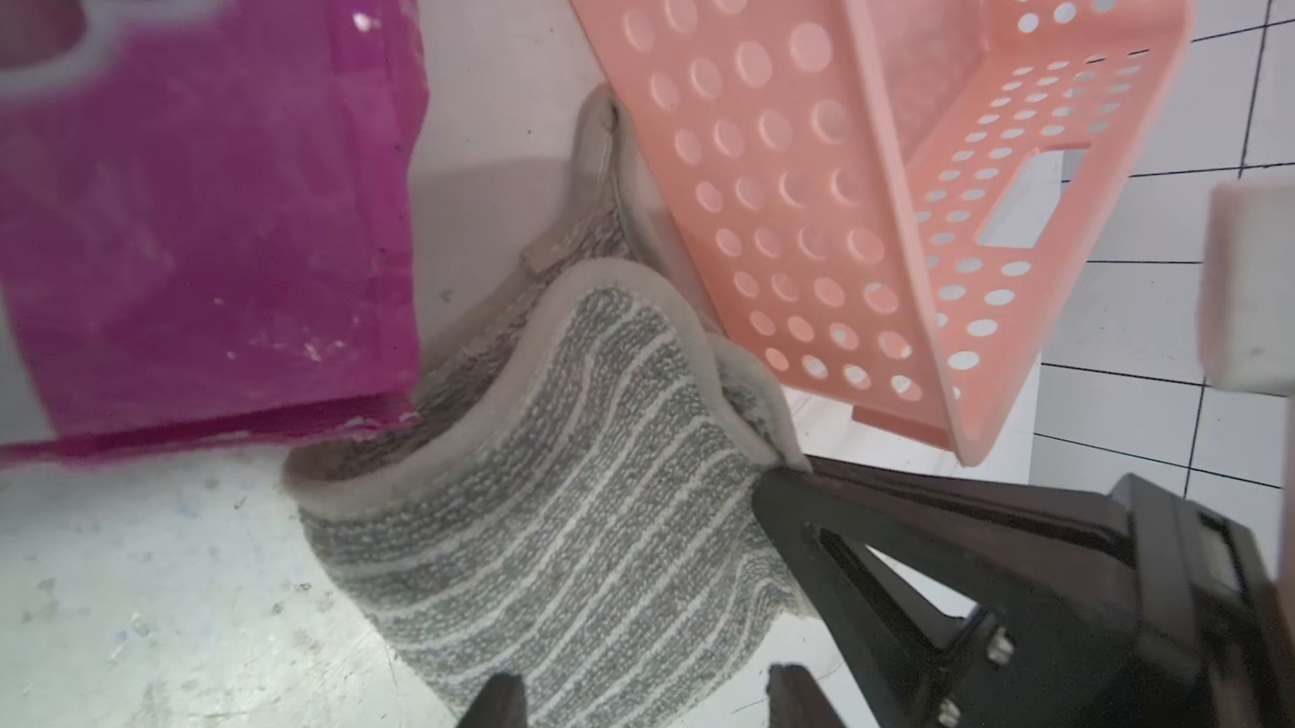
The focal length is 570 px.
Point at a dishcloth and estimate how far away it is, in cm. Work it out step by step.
Pixel: (559, 491)
Edge pixels: (377, 631), (722, 336)
Size in pixels = √((722 - 377)² + (631 - 336)²) = 454 px
Real size ≈ 10.2 cm
Depth = focal length · real size / size in pixels = 570 · 10.2 / 454 = 12.8 cm
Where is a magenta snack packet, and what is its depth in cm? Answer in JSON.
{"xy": [92, 165], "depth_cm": 6.3}
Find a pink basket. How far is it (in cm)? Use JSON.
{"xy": [886, 122], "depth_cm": 11.4}
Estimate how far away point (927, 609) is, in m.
0.134
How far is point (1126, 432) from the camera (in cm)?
45.1
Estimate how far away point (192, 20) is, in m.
0.065
